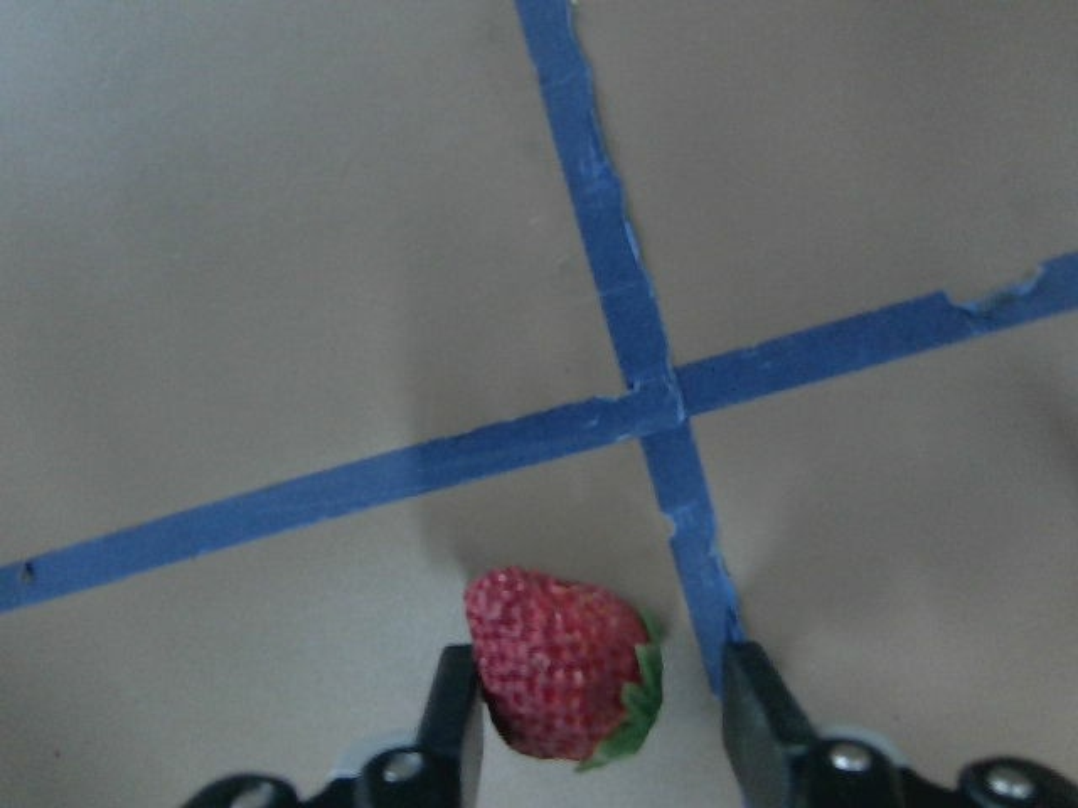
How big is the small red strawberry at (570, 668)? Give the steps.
Real size ≈ 3.4 cm
Edge pixels: (549, 576), (593, 767)
Size in pixels = √((593 - 549)² + (767 - 576)²) = 196 px
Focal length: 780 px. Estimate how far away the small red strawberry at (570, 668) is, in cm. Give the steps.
Depth = focal length · real size / size in pixels = 780 · 3.4 / 196 = 13.5 cm
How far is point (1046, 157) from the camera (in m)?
0.133
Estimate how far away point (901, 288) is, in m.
0.139
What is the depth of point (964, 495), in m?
0.144
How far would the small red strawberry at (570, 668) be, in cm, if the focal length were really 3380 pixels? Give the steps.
Depth = focal length · real size / size in pixels = 3380 · 3.4 / 196 = 58.6 cm
